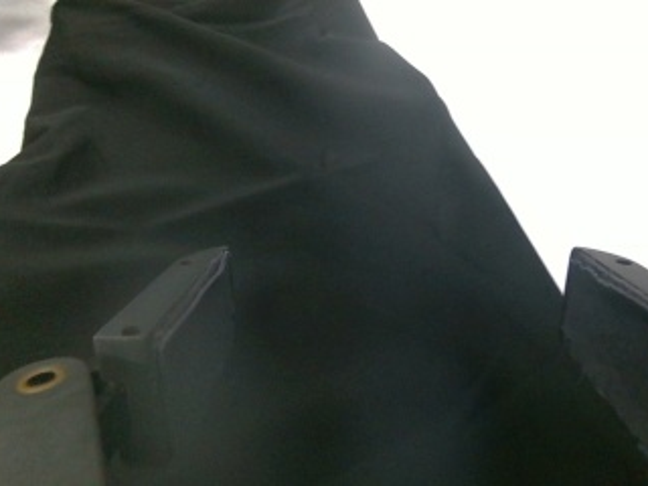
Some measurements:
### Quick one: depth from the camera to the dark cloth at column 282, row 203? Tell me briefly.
Roughly 6.5 inches from the viewpoint.

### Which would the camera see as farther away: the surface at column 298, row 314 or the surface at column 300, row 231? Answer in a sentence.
My answer is the surface at column 300, row 231.

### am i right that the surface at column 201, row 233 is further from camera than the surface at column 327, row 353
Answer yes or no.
Yes

